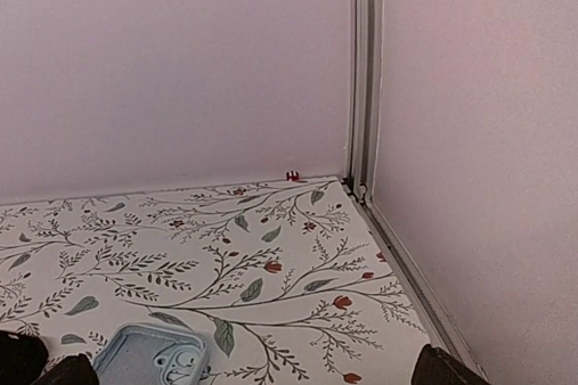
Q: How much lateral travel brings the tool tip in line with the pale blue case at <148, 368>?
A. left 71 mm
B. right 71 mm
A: A.
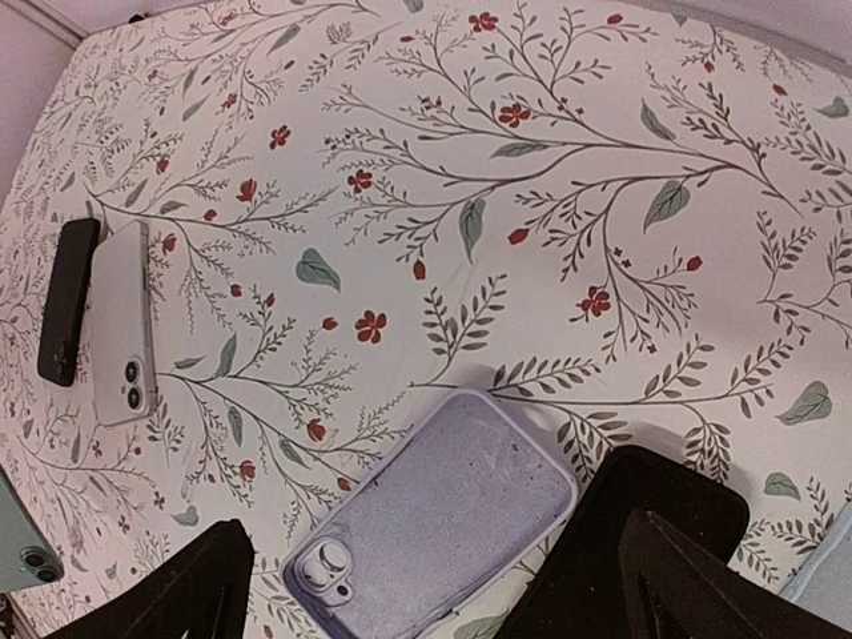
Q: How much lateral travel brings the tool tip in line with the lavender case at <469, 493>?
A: Right 18 mm
